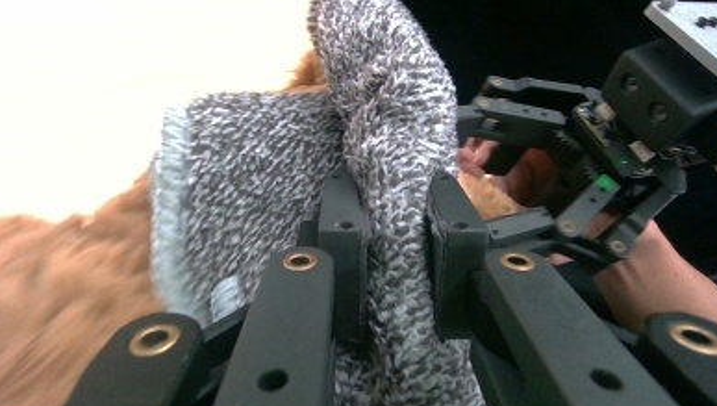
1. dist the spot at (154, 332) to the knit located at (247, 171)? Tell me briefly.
Between the spot at (154, 332) and the knit located at (247, 171), the distance is 7 centimetres.
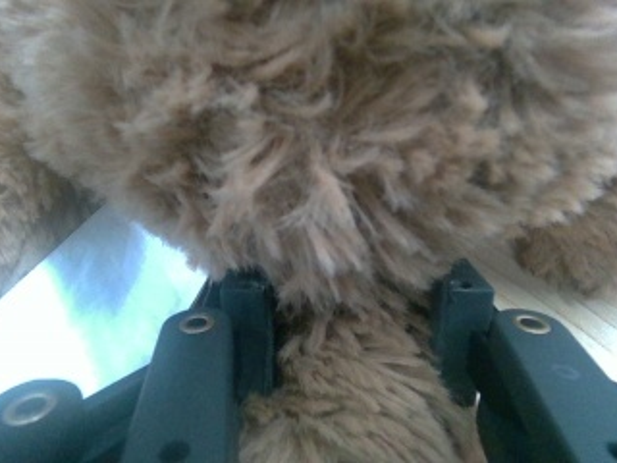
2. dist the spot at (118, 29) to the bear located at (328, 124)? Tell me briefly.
Between the spot at (118, 29) and the bear located at (328, 124), the distance is 4 centimetres.
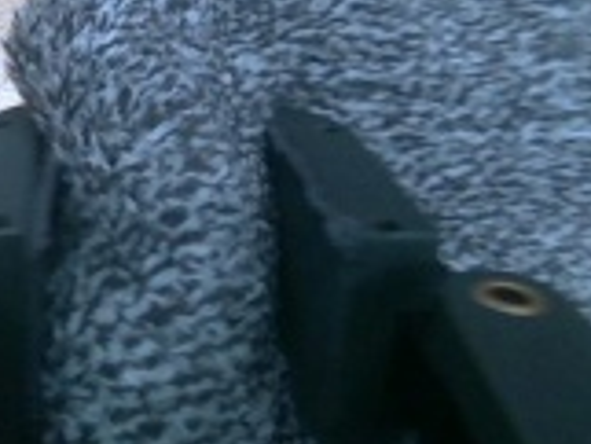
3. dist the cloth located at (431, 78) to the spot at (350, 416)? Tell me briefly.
Between the cloth located at (431, 78) and the spot at (350, 416), the distance is 6 centimetres.
